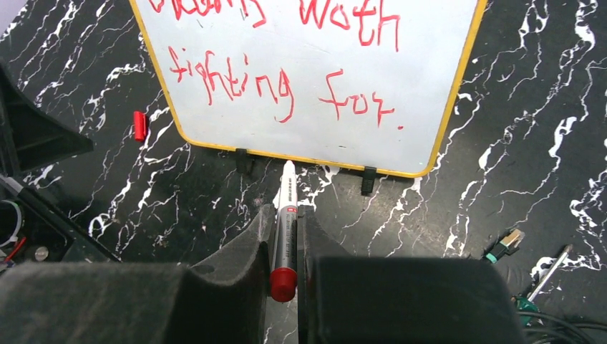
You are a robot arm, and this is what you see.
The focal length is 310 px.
[INFO] distance from camera to point (33,251): 424 millimetres.
[INFO] camera-to-point (426,251) distance: 339 millimetres.
[INFO] z offset point (89,36) from point (547,111): 143 millimetres.
[INFO] point (263,69) distance to camera: 295 millimetres.
[INFO] depth at point (8,195): 453 millimetres.
[INFO] point (337,189) distance to camera: 370 millimetres.
[INFO] point (8,195) to point (89,36) dist: 269 millimetres.
